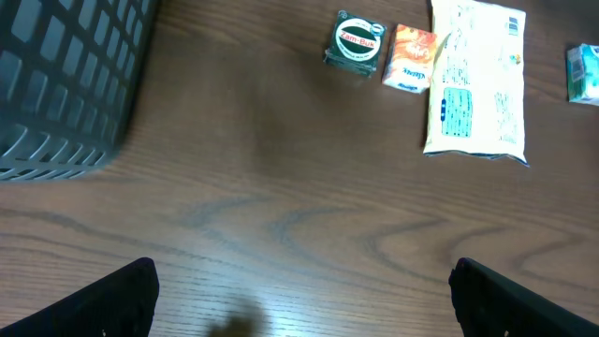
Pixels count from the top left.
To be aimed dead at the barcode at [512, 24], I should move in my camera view up.
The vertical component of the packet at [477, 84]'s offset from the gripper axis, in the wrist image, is 0.4 centimeters up.
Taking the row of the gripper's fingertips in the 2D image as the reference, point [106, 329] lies below it.
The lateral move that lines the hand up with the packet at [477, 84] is 21.2 centimeters right.
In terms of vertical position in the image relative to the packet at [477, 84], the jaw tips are further down.
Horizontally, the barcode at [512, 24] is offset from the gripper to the right.
